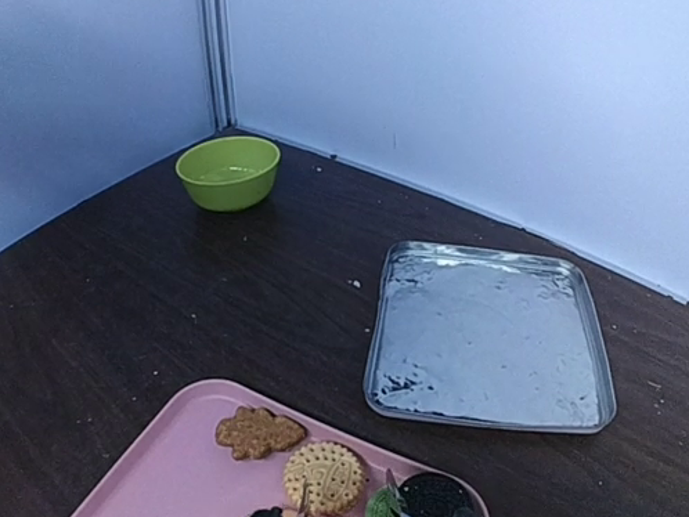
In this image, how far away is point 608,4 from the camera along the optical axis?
0.335m

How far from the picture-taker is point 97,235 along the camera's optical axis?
1.526 feet

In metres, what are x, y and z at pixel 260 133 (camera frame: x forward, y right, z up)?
(0.692, -0.127, 0.191)

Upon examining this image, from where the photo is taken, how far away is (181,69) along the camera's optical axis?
62.8 centimetres

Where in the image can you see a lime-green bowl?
(228,172)

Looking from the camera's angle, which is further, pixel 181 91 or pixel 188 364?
pixel 181 91

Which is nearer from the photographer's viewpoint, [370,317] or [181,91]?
[370,317]

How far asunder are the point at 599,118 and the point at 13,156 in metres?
0.651

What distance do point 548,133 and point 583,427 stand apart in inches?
11.52

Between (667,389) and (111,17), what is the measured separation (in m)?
0.728

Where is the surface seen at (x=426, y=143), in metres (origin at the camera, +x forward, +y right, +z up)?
(0.534, 0.096, 0.136)

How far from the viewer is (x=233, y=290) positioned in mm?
400

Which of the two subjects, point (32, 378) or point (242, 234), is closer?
point (32, 378)

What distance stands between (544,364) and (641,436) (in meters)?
0.096

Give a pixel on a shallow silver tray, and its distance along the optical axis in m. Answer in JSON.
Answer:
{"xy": [490, 336], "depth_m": 0.356}

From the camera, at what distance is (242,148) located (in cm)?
53.0

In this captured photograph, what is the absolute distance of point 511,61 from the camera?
42.3 centimetres

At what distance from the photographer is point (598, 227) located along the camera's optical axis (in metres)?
0.446

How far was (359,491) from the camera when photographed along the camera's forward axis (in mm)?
248
